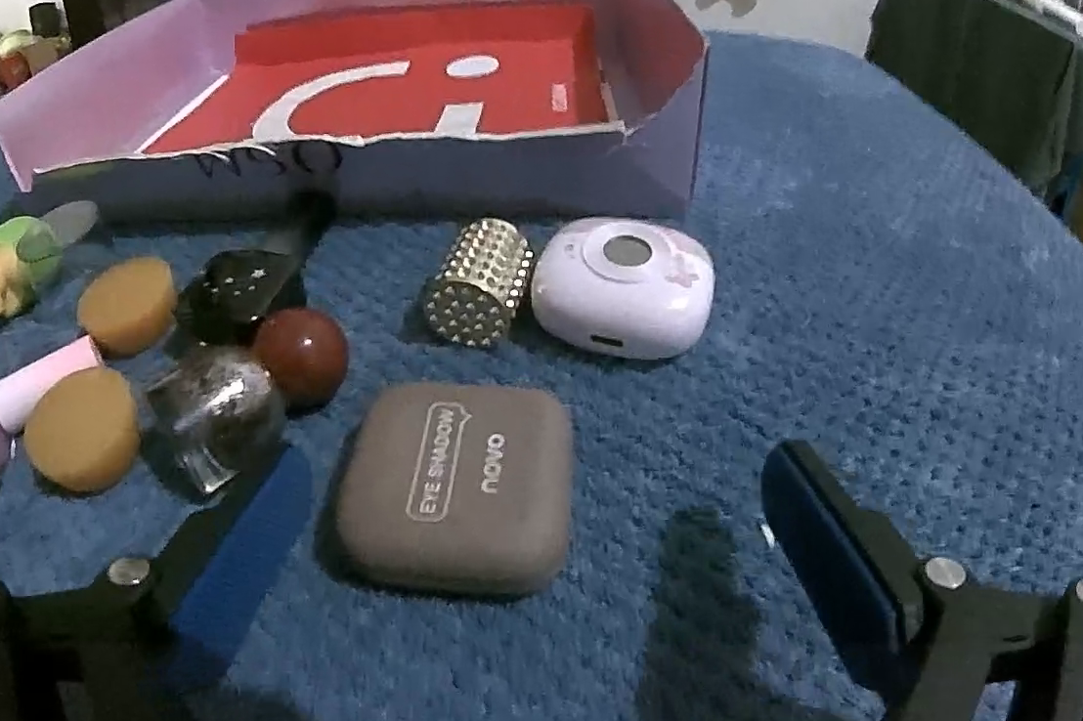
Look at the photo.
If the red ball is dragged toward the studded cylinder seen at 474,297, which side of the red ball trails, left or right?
Left
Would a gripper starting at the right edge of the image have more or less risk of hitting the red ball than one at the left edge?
Less
